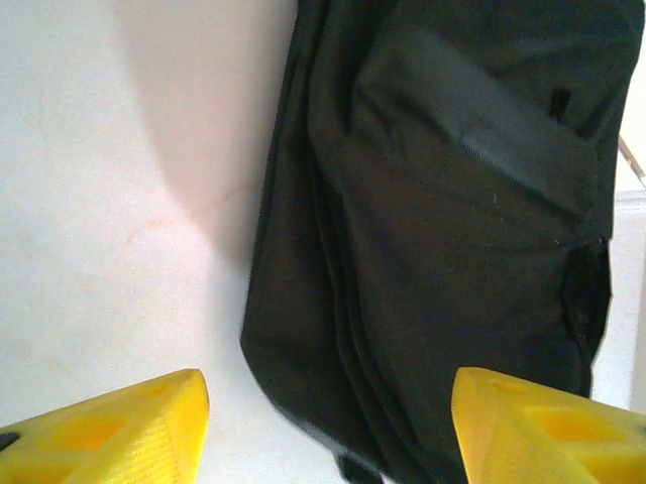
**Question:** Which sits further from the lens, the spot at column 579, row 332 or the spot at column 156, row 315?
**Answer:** Between the spot at column 156, row 315 and the spot at column 579, row 332, the greater distance from the camera belongs to the spot at column 579, row 332.

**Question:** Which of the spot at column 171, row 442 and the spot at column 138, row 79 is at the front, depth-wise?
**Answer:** Of the spot at column 138, row 79 and the spot at column 171, row 442, the one nearer the lens is the spot at column 171, row 442.

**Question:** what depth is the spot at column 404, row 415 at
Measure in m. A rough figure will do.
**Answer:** The distance from the camera to the spot at column 404, row 415 comes out to 0.21 m.

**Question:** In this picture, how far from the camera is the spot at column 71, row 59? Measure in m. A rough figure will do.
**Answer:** The camera sees the spot at column 71, row 59 at a depth of 0.16 m.

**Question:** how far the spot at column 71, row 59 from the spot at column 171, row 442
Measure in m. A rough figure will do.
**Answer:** The distance separating the spot at column 71, row 59 and the spot at column 171, row 442 is roughly 0.16 m.

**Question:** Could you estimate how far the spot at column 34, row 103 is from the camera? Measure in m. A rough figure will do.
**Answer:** From the lens, the spot at column 34, row 103 is about 0.15 m away.

